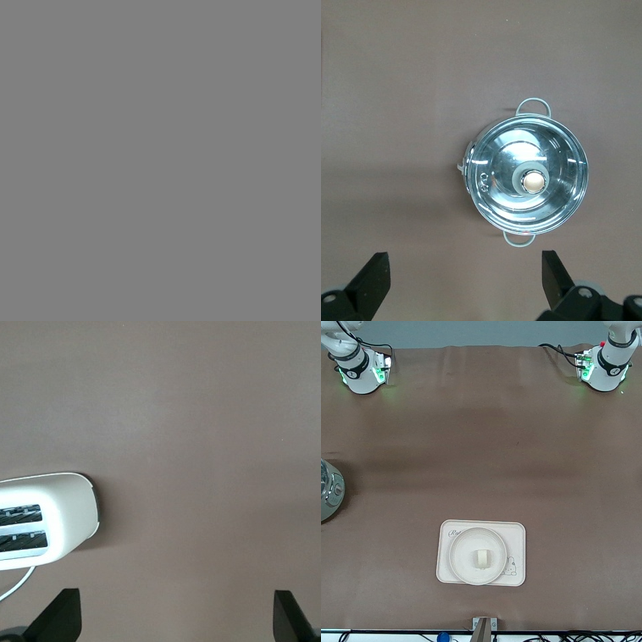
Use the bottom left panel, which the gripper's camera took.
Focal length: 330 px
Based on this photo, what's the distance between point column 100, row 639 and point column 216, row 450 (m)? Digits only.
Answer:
0.473
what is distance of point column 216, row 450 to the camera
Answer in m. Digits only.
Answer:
0.622
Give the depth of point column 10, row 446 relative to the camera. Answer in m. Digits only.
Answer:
0.682
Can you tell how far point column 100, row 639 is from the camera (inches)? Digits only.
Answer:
28.1
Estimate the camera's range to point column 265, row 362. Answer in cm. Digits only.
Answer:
58.6
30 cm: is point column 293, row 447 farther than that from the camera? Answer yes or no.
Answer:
yes
